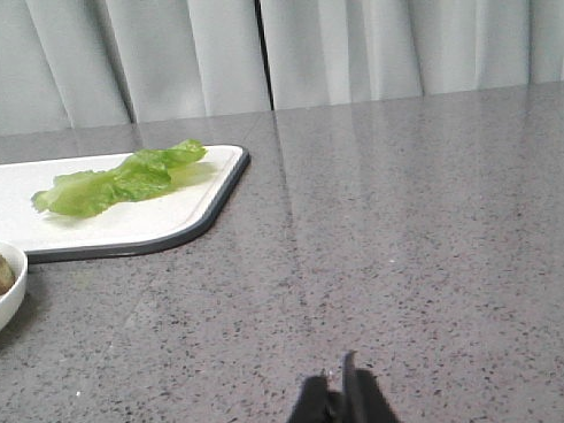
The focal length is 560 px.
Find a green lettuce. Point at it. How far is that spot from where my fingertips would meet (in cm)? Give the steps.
Where the fingertips would meet: pixel (344, 418), depth ≈ 11.7 cm
Green lettuce: pixel (151, 172), depth ≈ 47.4 cm
Ahead = object depth − fingertip depth = 47.4 − 11.7 = 35.7 cm
Right of the fingertips ≈ -15.2 cm
Down from the fingertips ≈ -10.7 cm
Distance = √(ahead² + right² + down²) = √(35.7² + (-15.2)² + (-10.7)²) = 40.2 cm
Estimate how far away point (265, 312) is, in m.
0.30
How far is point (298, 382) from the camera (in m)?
0.25
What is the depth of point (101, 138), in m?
0.71
